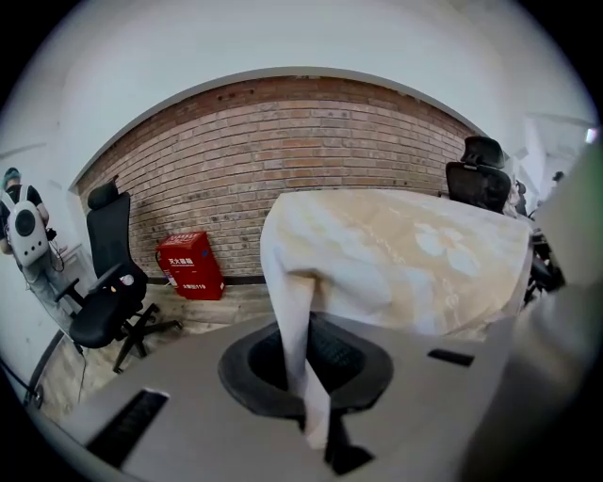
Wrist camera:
Prompt: Report the depth value at the spot at (218, 285). Answer in cm.
Response: 115.3 centimeters

Prompt: How far from the spot at (251, 253) is the spot at (233, 150) in cm?
Response: 76.1 centimeters

Prompt: Depth estimate for the spot at (220, 268), please. Answer in cm.
Response: 118.4 centimeters

Prompt: Tell me if the spot at (381, 131) is nearer to the camera than 30 centimeters. Answer yes or no.
Response: no

Prompt: More than 60 centimeters between the camera and the spot at (401, 188)? Answer yes or no.
Response: yes

Prompt: Find the distance between the spot at (251, 253) and the camera. Answer in cm.
Response: 110.6 centimeters

Prompt: Please determine whether the spot at (255, 270) is closer to the camera than the spot at (233, 150). Answer yes or no.
Response: no

